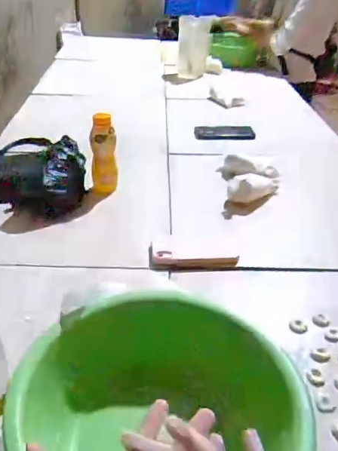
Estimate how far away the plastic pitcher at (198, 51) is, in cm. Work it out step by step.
Edges: (197, 17), (193, 78)
True size ≈ 24.9 cm
Apparent size = √((197 - 193)² + (78 - 17)²) = 61 px
Focal length ≈ 450 px
Distance from the camera = focal length × true size / apparent size = 450 × 24.9 / 61 = 183.7 cm
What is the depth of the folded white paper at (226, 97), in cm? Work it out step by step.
Edges: (209, 91), (244, 104)
True size ≈ 13.0 cm
Apparent size = √((244 - 209)² + (104 - 91)²) = 37 px
Distance from the camera = focal length × true size / apparent size = 450 × 13.0 / 37 = 158.1 cm
